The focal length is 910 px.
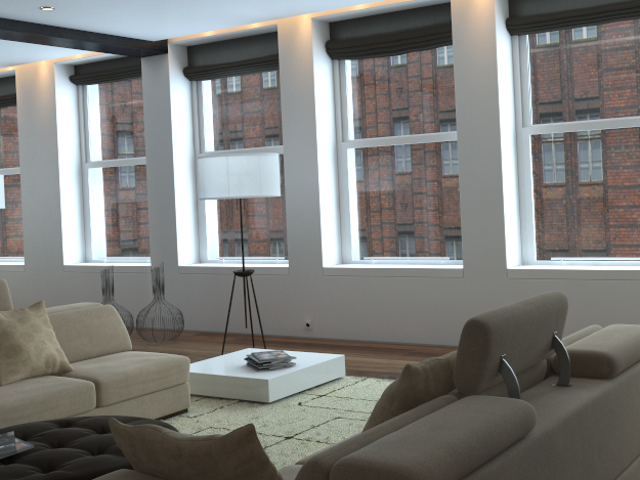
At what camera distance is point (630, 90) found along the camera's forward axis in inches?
280

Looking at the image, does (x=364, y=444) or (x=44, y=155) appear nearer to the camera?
(x=364, y=444)

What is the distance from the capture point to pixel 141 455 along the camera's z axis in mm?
2620

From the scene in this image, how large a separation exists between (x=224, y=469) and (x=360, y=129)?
6349mm

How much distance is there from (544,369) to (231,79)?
6.46m

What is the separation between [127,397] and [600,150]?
13.8 ft

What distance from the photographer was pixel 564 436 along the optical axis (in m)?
3.07

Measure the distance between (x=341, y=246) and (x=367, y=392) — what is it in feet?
9.09

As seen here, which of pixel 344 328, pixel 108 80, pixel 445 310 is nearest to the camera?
pixel 445 310

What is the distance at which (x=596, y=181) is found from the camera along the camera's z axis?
7.29 meters

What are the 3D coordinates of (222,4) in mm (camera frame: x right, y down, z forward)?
(-820, -1986, 7597)

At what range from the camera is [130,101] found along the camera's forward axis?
10304 mm

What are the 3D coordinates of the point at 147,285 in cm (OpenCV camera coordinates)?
(-183, 48, 981)

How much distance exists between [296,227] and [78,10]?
275 centimetres

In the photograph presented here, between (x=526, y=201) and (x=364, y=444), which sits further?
(x=526, y=201)

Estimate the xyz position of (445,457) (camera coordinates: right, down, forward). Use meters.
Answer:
(0.33, 0.56, 2.38)

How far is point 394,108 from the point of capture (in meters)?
8.35

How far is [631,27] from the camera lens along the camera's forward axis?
7.07 meters

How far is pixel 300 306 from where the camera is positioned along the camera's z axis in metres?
8.67

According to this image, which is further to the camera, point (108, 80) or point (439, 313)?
point (108, 80)

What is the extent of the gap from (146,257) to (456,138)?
399cm

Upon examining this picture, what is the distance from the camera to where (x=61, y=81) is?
10.5 m

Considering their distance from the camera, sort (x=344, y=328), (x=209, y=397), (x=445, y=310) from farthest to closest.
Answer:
(x=344, y=328) > (x=445, y=310) > (x=209, y=397)
